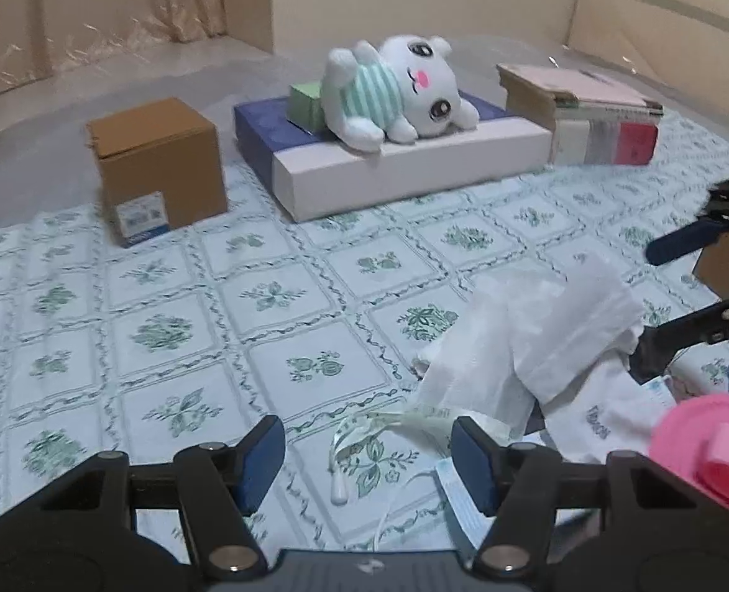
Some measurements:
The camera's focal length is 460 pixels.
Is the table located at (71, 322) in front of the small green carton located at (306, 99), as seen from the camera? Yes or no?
yes

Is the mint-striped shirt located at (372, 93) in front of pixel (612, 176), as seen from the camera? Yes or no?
yes

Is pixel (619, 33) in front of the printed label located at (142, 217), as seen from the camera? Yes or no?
no

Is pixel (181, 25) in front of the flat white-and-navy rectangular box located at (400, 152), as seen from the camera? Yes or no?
no

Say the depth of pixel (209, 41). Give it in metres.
about 1.503 m

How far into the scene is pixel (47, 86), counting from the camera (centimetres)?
about 128.5 cm

